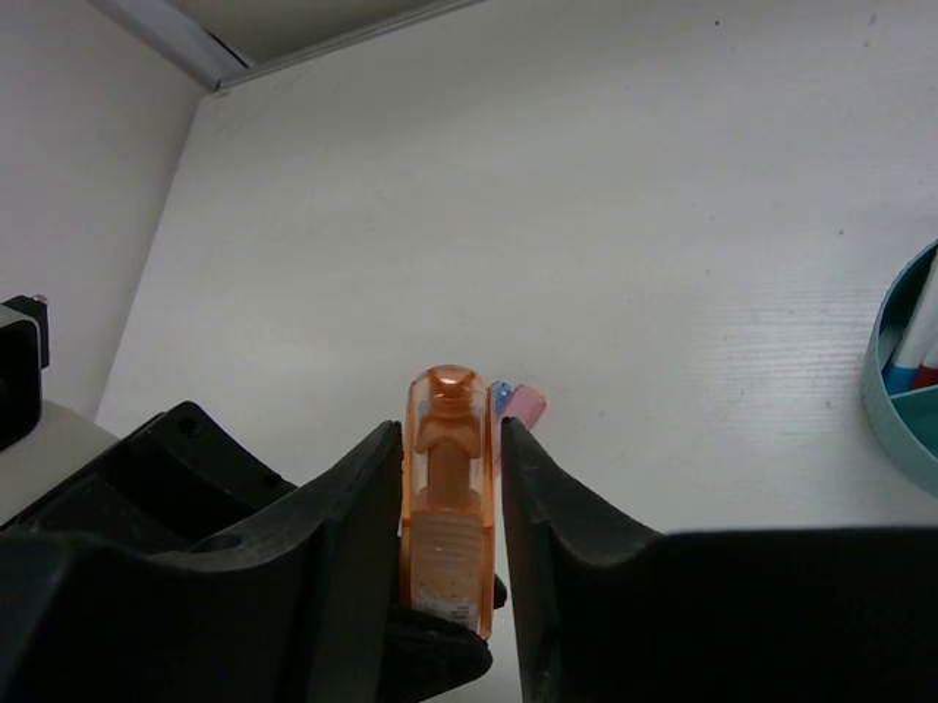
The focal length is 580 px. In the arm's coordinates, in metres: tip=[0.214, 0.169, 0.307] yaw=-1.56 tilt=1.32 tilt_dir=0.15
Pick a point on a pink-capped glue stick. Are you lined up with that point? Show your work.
Pink-capped glue stick: at (525, 406)
Spot straight below the gripper: (451, 430)
Error right in the picture ≈ -0.092 m (measured parallel to the ground, though from here the point appears right of the landing spot)
Error up in the picture ≈ 0.101 m
Picture right, in the arm's axes = (cos(yaw), sin(yaw)) = (cos(-1.56), sin(-1.56)) = (0.011, -1.000)
Picture up, in the arm's axes = (-sin(yaw), cos(yaw)) = (1.000, 0.011)
Move = error right × picture right + error up × picture up = -0.092 × (0.011, -1.000) + 0.101 × (1.000, 0.011) = (0.100, 0.093) m
Goal = tip + move = (0.214, 0.169) + (0.100, 0.093) = (0.314, 0.262) m
Length of the move = √(0.100² + 0.093²) = 0.137 m
Lined up (within 0.02 m)? 0.137 ≥ 0.02, so no
